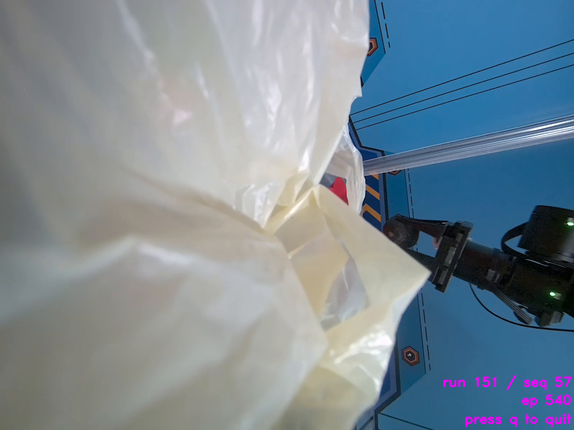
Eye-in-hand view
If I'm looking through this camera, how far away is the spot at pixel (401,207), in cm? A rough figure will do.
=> 91 cm.
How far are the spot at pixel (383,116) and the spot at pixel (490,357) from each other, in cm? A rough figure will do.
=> 67 cm.
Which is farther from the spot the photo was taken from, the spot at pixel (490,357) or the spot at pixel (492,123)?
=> The spot at pixel (492,123).
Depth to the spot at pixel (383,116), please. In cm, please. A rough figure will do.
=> 80 cm.
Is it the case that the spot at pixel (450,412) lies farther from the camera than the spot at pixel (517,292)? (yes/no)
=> Yes.
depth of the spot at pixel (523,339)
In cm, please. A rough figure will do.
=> 66 cm.
